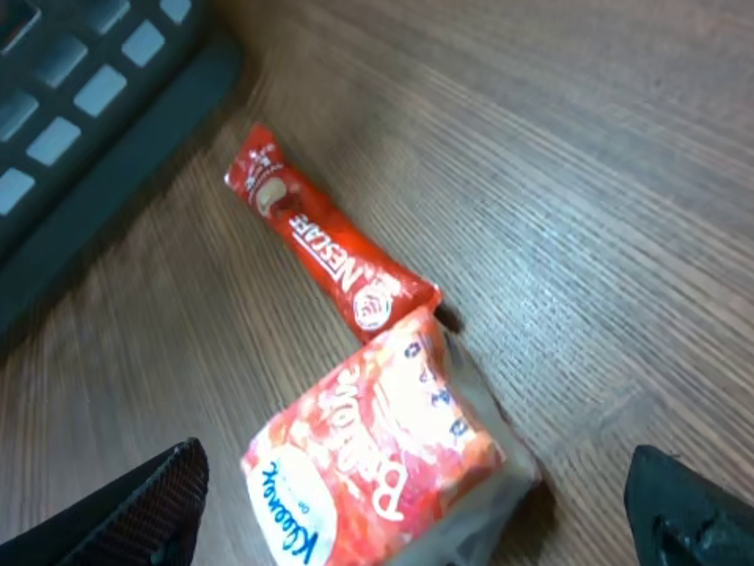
Input: Need depth of the small red-and-white Kleenex tissue pack at [391, 470] from the camera.
Options: 25 cm | 12 cm | 51 cm
Output: 12 cm
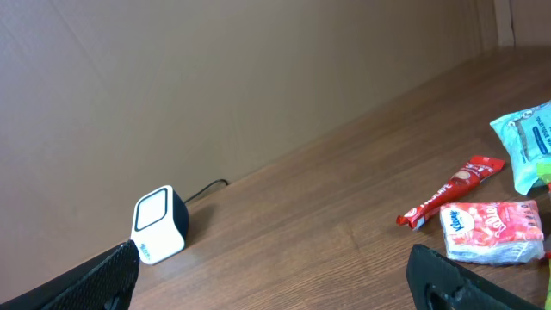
Input: Need depth of the light blue packet at [521, 127] from the camera.
Options: 55 cm | 93 cm | 33 cm
Output: 33 cm
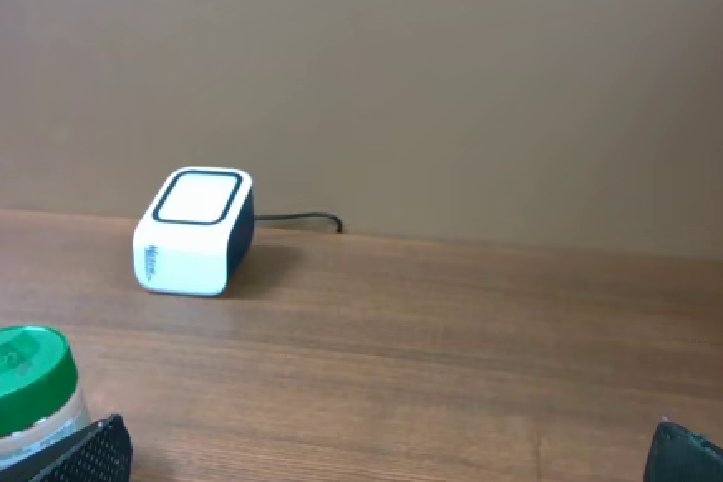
Input: Need depth of the jar from the camera.
Options: 51 cm | 18 cm | 36 cm | 25 cm
Output: 25 cm
